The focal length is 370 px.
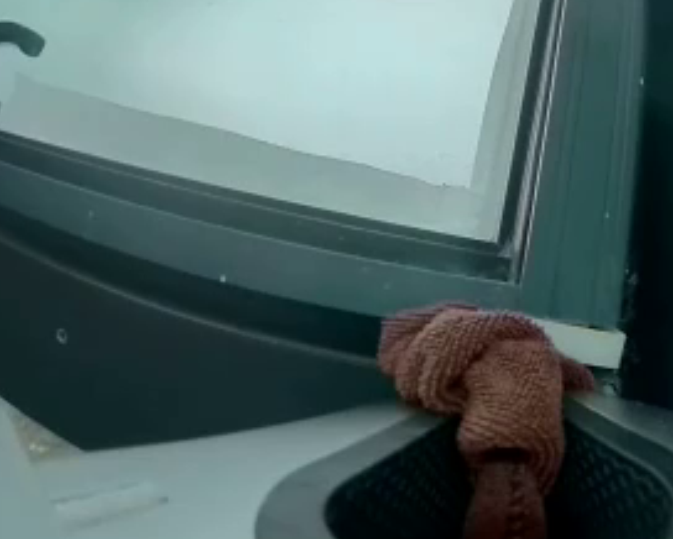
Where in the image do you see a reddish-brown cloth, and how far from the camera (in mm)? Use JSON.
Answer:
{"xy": [478, 367], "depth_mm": 85}

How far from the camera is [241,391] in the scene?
0.129 m

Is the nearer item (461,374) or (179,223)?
(461,374)

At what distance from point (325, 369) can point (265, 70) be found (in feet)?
0.550

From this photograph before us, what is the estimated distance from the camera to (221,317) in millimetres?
128

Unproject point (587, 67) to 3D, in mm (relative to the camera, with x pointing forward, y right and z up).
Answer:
(85, 72, 62)

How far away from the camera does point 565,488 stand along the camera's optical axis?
76 mm

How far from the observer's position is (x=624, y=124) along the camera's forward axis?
0.263ft

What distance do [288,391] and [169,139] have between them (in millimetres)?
162

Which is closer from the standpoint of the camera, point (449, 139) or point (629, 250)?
point (629, 250)

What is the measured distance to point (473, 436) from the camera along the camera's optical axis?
8.1 cm

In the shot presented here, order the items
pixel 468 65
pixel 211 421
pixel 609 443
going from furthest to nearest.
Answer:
1. pixel 468 65
2. pixel 211 421
3. pixel 609 443

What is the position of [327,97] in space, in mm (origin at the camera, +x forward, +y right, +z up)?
(198, -9, 91)

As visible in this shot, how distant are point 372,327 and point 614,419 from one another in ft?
0.221

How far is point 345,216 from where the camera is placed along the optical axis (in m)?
0.136

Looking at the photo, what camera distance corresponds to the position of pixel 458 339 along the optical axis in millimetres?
88

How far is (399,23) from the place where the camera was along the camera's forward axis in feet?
0.619

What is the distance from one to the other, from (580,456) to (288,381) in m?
0.086
